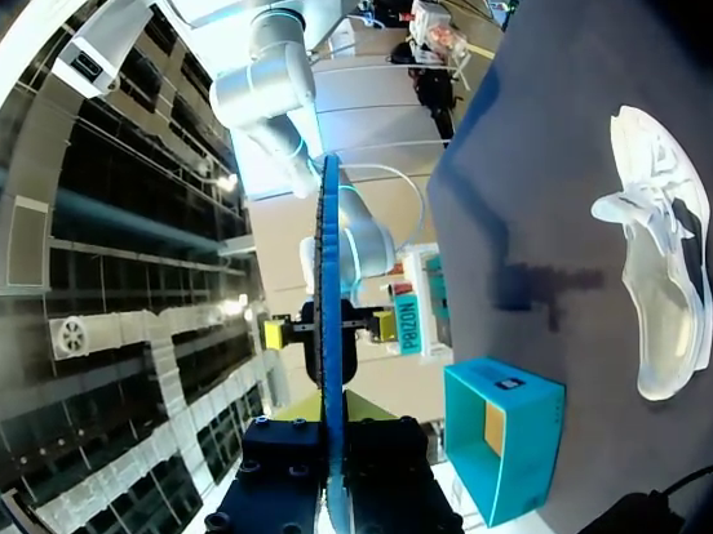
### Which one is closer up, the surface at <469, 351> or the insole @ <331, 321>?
the insole @ <331, 321>

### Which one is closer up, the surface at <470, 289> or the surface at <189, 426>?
the surface at <470, 289>

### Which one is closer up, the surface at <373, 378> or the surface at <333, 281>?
the surface at <333, 281>

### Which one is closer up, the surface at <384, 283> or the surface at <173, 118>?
the surface at <384, 283>

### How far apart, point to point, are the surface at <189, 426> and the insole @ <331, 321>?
about 5.35 m

